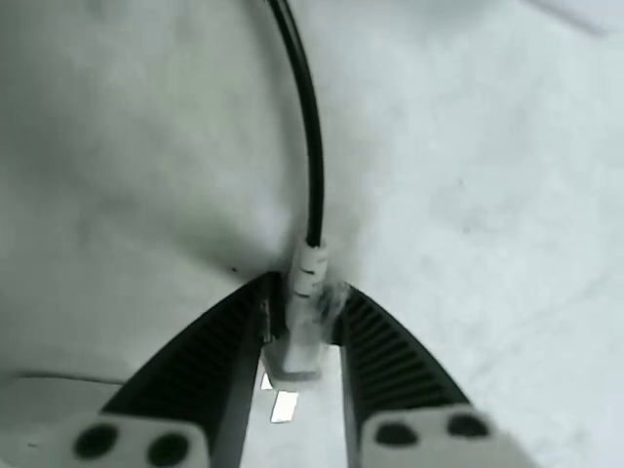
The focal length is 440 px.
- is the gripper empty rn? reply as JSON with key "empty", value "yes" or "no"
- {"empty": "no"}
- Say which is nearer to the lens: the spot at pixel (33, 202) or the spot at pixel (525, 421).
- the spot at pixel (33, 202)
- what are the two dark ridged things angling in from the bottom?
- Those are the gripper's fingers.
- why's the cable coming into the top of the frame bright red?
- The cable is black, not red.
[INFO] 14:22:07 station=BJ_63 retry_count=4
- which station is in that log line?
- The station is BJ_63.
